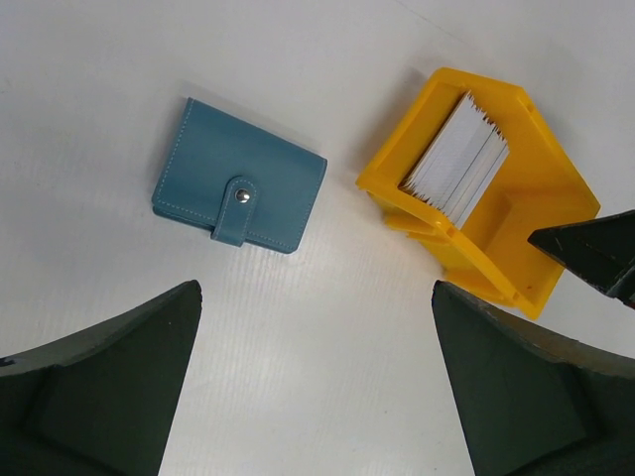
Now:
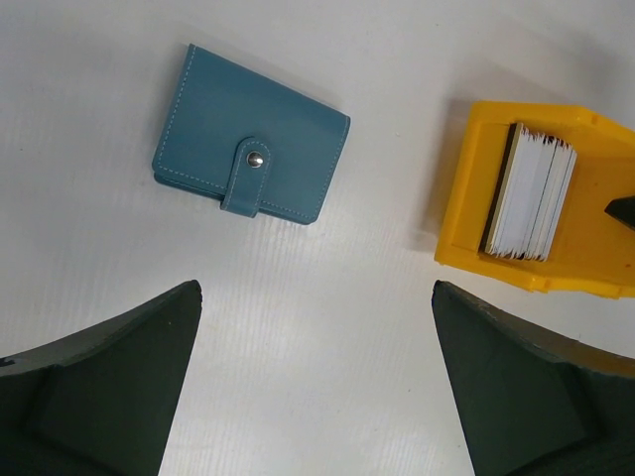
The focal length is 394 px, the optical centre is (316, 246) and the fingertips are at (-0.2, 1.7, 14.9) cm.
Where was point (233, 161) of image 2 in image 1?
[223, 196]
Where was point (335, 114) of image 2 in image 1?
[314, 157]
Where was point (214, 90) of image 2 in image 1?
[209, 136]
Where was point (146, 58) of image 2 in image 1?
[150, 108]
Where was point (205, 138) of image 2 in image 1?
[199, 176]
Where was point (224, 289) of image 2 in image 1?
[212, 311]
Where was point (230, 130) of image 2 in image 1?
[222, 170]
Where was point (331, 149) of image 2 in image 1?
[310, 187]
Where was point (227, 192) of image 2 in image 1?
[217, 224]
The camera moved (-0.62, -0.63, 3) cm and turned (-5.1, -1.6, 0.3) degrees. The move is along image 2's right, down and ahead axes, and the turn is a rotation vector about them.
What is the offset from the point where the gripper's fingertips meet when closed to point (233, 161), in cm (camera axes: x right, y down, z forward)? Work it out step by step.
In image 1: (223, 196)
Lens distortion: small
Without the rotation = (223, 196) rotated by (5.1, 1.6, -0.3) degrees = (233, 161)
Shift in x = 233 - 233 = 0 px, too small to triangulate
Depth ≈ 22.4 cm
Right of the camera = (x - centre x) × depth / focal length = (233 - 316) × 22.4 / 394 = -4.7 cm
Down from the camera = (y - centre y) × depth / focal length = (161 - 246) × 22.4 / 394 = -4.8 cm
From the fingertips = (right, down, depth) - fingertips = (-4.7, -4.8, 22.4) - (-0.2, 1.7, 14.9) = (-4.5, -6.5, 7.5) cm
Would the fingertips close on that exact spot? no
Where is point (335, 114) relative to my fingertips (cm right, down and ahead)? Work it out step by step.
In image 1: (314, 157)
Lens distortion: small, but the point shifts too little to triangulate reliably
Depth ≈ 24.2 cm
Right of the camera = (x - centre x) × depth / focal length = (335 - 316) × 24.2 / 394 = 1.2 cm
Down from the camera = (y - centre y) × depth / focal length = (114 - 246) × 24.2 / 394 = -8.1 cm
From the fingertips = (right, down, depth) - fingertips = (1.2, -8.1, 24.2) - (-0.2, 1.7, 14.9) = (1.4, -9.8, 9.3) cm
Would the fingertips close on that exact spot? no
